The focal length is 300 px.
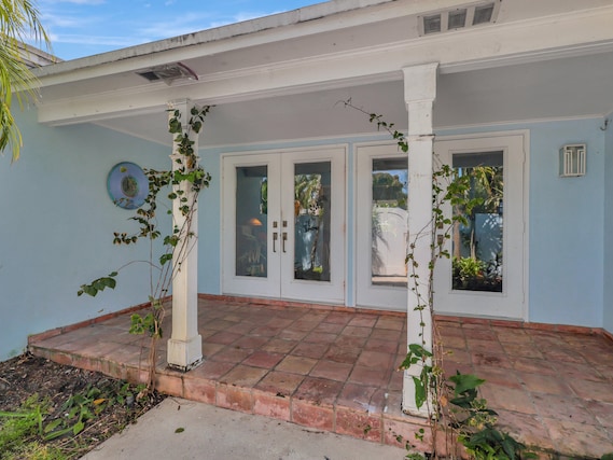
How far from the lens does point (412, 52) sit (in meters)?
1.75

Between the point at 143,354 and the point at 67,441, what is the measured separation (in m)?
0.73

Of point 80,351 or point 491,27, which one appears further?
point 80,351

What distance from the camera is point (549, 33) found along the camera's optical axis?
1517 mm

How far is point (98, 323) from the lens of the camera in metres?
3.35

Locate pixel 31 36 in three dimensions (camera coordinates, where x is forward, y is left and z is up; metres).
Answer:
(1.94, 1.70, 1.20)

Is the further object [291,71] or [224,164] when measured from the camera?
[224,164]

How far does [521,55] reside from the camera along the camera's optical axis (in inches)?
62.9

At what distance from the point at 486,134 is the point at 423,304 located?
7.64ft

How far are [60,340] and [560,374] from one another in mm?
4155

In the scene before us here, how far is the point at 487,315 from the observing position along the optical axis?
3.11 meters

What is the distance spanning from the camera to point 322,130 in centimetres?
341

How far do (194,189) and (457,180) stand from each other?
1.82 metres

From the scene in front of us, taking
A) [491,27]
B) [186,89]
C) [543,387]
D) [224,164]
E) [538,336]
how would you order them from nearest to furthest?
[491,27]
[543,387]
[186,89]
[538,336]
[224,164]

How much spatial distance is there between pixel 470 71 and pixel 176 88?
6.92 ft

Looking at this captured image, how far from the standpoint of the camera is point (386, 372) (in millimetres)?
2151

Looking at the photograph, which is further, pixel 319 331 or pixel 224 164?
pixel 224 164

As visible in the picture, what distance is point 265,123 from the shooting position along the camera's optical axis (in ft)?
10.4

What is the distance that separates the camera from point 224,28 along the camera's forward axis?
1.81 m

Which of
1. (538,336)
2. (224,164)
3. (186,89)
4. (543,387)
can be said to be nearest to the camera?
(543,387)

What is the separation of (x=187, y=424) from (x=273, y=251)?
2252 millimetres

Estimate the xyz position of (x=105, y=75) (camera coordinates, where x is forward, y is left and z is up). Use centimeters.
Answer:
(222, 144, 110)

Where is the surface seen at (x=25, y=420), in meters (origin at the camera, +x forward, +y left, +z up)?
(2.00, 1.78, -1.21)
